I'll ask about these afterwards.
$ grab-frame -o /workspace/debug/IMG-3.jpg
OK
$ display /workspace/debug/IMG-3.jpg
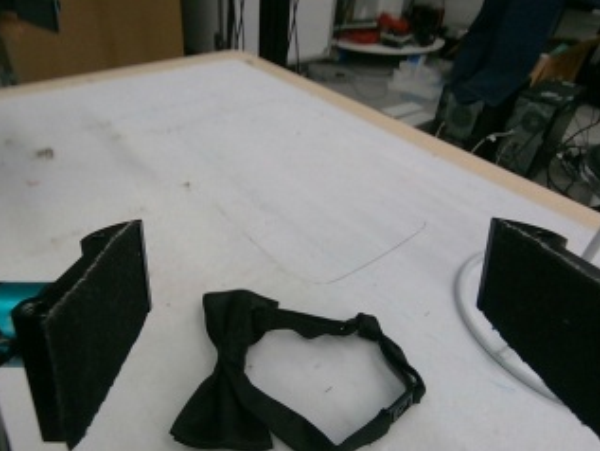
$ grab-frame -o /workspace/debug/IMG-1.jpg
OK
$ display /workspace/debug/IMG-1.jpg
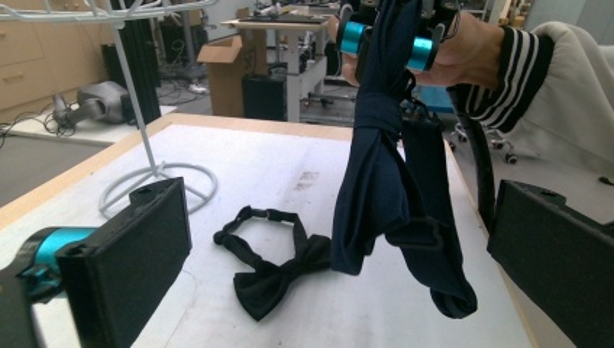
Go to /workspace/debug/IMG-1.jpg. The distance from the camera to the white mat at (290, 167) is 459 mm.
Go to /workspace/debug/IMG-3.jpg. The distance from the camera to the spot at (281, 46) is 1448 mm.
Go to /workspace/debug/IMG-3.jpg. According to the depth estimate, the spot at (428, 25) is 2919 mm from the camera.
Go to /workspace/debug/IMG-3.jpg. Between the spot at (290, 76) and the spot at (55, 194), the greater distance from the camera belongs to the spot at (290, 76).
